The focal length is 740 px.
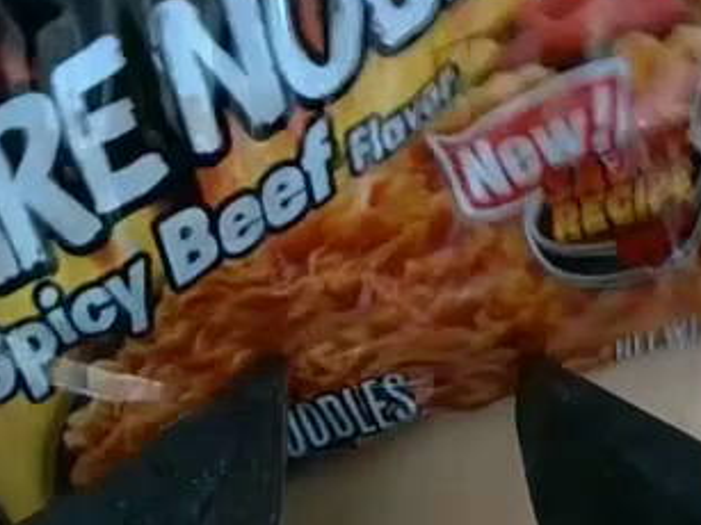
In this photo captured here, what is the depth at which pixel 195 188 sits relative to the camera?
0.090 metres

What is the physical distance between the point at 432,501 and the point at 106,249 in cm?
6.8

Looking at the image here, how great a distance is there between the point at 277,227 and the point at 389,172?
16mm

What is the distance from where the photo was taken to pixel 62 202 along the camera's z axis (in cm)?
8.6

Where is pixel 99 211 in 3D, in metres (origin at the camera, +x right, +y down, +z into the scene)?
(-0.030, -0.006, 0.087)

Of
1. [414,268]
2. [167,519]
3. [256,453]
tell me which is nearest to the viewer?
[167,519]

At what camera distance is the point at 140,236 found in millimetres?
90

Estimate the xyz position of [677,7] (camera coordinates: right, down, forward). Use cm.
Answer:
(4.1, -3.2, 9.3)

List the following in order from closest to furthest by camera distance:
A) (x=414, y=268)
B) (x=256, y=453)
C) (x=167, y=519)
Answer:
(x=167, y=519) → (x=256, y=453) → (x=414, y=268)

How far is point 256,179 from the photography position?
9.2cm

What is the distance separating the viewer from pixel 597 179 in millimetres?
103

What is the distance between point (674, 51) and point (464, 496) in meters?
0.075

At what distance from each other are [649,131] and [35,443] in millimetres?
93

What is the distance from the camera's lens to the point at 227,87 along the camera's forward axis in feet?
0.282

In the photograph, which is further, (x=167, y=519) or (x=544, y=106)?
(x=544, y=106)

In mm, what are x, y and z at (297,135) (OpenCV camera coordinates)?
(-7, -16, 91)

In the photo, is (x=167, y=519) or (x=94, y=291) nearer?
(x=167, y=519)

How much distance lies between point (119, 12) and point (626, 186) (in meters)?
0.070

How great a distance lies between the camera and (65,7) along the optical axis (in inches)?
3.04

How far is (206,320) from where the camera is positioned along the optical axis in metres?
0.098

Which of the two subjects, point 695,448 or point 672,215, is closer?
point 695,448

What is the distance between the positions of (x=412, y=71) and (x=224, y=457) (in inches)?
1.99

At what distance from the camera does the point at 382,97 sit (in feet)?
0.300
